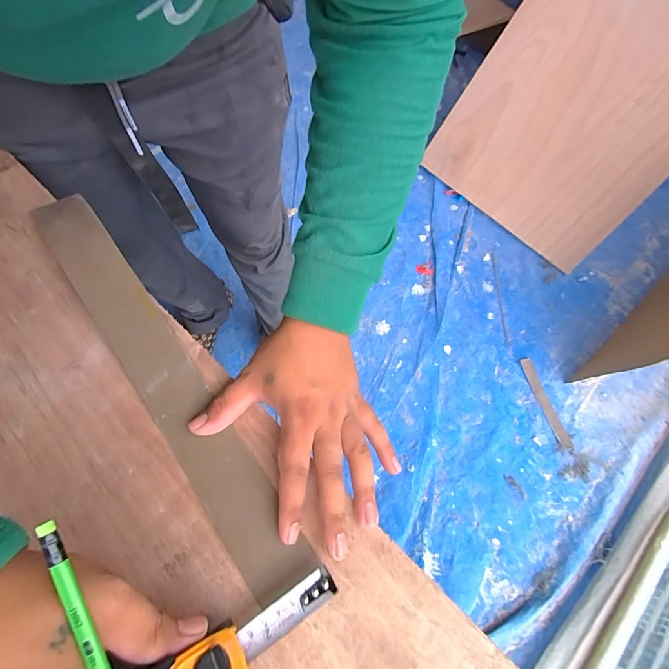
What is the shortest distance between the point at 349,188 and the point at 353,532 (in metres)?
0.25

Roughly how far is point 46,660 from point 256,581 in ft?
0.42

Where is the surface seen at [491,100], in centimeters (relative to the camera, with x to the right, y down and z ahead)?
(50.2, -75.2, 122.7)

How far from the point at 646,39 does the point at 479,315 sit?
0.86m

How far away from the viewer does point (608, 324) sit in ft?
3.71

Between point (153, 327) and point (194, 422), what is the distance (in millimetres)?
101

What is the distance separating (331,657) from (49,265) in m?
0.41

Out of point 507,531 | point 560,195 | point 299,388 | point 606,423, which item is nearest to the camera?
point 299,388

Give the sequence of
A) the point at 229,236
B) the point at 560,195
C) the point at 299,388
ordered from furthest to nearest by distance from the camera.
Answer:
1. the point at 560,195
2. the point at 229,236
3. the point at 299,388

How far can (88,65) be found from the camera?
311 millimetres

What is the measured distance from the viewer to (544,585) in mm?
804

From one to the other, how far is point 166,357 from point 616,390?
3.677 ft

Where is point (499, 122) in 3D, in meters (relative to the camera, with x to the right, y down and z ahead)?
(0.529, -0.680, 1.228)

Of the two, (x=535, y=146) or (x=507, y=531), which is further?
(x=535, y=146)

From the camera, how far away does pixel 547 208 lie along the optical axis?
1.18 metres

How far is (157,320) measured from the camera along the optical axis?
1.129ft

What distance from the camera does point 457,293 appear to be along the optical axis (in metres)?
1.14

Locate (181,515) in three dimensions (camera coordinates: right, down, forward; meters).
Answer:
(-0.113, 0.133, 0.284)

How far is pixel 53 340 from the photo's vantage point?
34.4 cm

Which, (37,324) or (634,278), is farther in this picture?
(634,278)

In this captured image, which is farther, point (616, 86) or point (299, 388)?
point (616, 86)

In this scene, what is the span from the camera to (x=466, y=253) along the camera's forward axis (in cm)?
121.1

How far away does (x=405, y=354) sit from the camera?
104.6cm
